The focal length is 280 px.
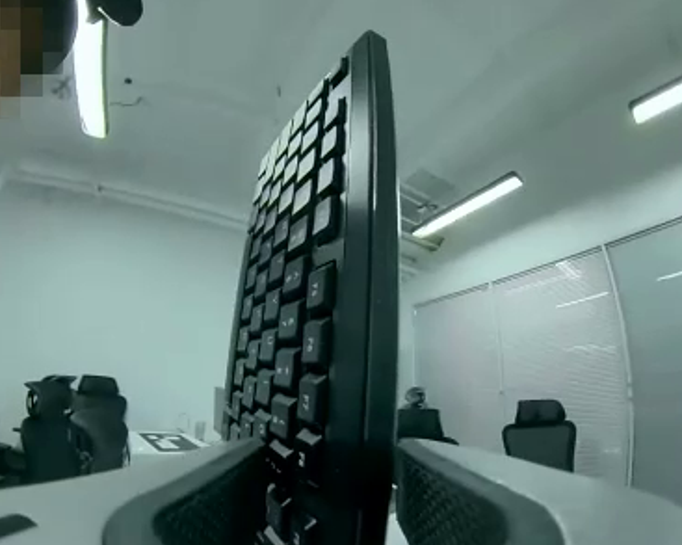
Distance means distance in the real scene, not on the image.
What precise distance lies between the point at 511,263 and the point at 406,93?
198.8 centimetres

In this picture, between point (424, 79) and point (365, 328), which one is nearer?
point (365, 328)

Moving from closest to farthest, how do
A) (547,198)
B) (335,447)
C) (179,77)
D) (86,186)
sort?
(335,447) → (179,77) → (86,186) → (547,198)

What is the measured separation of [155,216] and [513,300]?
3.742 metres

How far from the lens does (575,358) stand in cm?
202.9

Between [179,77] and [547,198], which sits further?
[547,198]

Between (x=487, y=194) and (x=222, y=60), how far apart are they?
2.456m

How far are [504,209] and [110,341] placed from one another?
13.842 feet

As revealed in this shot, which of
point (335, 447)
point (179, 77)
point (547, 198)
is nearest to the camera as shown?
point (335, 447)

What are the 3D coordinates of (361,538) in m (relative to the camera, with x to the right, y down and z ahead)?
(0.008, 0.082, 0.065)

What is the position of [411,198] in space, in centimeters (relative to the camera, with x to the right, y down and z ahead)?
(84.4, -89.4, 330.5)

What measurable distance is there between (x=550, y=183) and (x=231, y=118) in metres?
3.195

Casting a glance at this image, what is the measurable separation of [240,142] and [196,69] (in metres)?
0.764

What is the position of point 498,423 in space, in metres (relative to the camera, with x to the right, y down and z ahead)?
(1.636, 1.491, 2.421)

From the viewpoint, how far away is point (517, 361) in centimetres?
247.2

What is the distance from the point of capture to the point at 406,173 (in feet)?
9.852

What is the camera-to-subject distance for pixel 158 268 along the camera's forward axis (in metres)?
2.332

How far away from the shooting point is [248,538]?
0.069 metres

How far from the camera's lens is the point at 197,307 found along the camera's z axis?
2424mm

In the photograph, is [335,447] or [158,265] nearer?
[335,447]

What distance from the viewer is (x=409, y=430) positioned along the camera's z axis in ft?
4.898

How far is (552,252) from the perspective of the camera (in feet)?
8.061

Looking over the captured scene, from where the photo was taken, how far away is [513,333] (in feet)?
8.505
